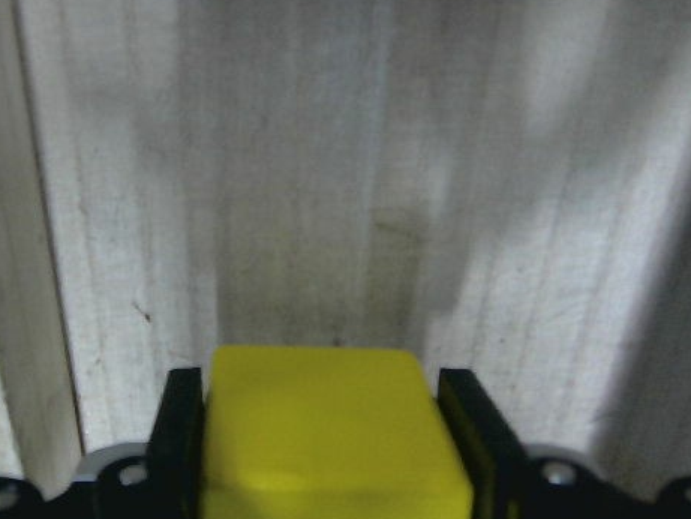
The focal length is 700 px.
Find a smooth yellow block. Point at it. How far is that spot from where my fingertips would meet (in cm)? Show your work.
Where the fingertips would meet: at (311, 350), depth ~ 15.9 cm
Smooth yellow block: at (330, 447), depth ~ 12.4 cm
Forward = object depth - fingertip depth = 12.4 - 15.9 = -3.5 cm
Right of the fingertips ~ 0.1 cm
Down from the fingertips ~ 0.9 cm
Total distance = sqrt(forward**2 + right**2 + down**2) = sqrt((-3.5)**2 + 0.1**2 + 0.9**2) = 3.6 cm
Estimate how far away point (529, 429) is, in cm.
20.1
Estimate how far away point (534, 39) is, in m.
0.147
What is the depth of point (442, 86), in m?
0.151
